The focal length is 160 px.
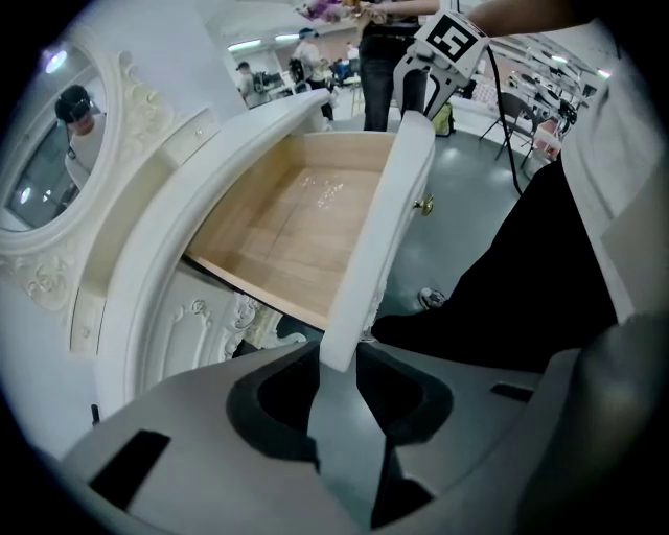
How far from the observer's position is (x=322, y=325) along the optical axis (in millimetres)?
112

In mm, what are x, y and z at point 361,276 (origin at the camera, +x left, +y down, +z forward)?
(-17, 7, 104)

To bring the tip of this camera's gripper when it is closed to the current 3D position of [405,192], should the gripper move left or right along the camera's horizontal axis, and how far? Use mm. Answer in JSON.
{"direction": "right", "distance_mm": 45}

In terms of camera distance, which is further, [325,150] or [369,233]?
[325,150]

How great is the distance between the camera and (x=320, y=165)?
31.4 centimetres

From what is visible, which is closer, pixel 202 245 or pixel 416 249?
pixel 202 245

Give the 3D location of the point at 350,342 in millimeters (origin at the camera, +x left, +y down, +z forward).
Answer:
(-9, 49, 94)

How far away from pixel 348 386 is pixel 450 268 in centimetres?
82.2

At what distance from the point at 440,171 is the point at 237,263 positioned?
1.54m

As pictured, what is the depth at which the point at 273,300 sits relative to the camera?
0.435 feet

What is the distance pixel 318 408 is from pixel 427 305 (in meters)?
0.74

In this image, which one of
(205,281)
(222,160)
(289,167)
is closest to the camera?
(222,160)

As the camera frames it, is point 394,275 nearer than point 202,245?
No

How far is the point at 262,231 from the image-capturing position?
0.27 metres

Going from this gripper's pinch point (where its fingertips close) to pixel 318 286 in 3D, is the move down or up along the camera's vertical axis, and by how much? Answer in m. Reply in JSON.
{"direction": "up", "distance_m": 0.025}

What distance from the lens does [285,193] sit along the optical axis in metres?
0.30

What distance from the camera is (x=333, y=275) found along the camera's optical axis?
0.700 ft

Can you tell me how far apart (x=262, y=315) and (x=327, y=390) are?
547 millimetres

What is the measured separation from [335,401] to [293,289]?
2.456ft

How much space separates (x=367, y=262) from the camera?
0.10 meters

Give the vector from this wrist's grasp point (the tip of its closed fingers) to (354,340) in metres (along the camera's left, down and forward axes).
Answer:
(-0.004, -0.006, -0.015)

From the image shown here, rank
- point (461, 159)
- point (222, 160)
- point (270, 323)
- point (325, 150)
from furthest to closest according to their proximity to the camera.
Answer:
point (461, 159), point (270, 323), point (325, 150), point (222, 160)

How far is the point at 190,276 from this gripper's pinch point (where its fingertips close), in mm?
224

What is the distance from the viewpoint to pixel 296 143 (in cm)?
28.2

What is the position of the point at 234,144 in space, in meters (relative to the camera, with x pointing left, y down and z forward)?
(0.157, -0.187, 0.182)

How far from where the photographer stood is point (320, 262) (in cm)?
22.6

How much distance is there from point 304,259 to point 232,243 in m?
0.16
